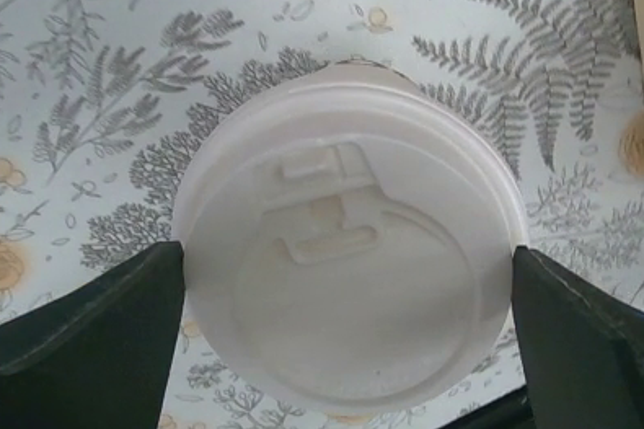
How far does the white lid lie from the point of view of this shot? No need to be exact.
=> 14 cm
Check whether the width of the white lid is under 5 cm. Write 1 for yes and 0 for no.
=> 0
